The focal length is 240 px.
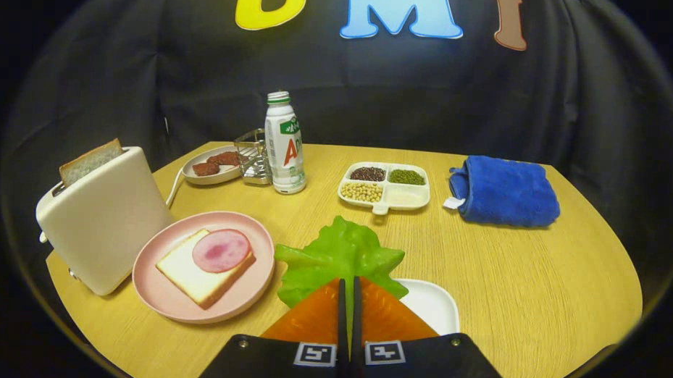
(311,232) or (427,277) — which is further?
(311,232)

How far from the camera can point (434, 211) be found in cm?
37.7

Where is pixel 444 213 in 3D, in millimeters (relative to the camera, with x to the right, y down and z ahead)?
(182, 48, 371)

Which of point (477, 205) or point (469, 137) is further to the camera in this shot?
point (469, 137)

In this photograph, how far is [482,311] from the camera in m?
0.19

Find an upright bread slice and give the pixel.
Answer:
(90, 159)

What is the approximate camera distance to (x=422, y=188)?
0.41 m

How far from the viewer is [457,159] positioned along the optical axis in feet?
1.85

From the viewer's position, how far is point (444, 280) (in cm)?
24.6

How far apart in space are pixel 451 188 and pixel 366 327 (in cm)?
40.6

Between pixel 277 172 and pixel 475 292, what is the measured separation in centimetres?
39.0

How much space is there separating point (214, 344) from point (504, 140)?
89.8 centimetres

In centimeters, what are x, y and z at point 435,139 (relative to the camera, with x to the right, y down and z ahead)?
(30.5, -17.8, 68.0)

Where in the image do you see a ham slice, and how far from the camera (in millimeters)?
(221,250), 261 millimeters

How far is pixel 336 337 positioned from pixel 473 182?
0.35m

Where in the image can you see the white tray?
[435, 304]

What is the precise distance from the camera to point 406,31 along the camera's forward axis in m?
0.51

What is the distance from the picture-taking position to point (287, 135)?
0.39 m

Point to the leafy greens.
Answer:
(338, 256)

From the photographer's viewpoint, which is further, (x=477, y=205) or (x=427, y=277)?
(x=477, y=205)

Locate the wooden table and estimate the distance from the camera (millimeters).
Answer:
(519, 279), 217 millimeters

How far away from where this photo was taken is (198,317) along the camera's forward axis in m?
0.17
